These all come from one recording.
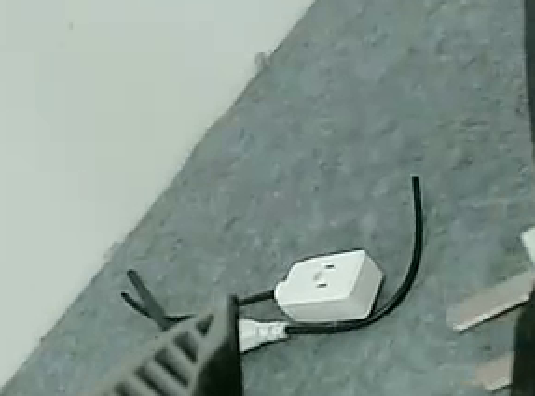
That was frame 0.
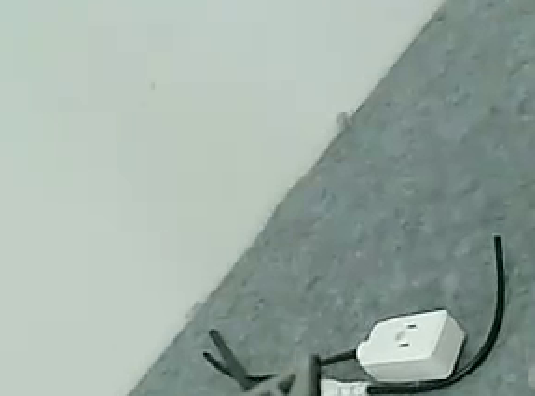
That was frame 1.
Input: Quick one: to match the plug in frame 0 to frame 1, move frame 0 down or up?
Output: down
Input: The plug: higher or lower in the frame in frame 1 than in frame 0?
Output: lower
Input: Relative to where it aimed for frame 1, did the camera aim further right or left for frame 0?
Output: right
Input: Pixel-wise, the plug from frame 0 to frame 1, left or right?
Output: right
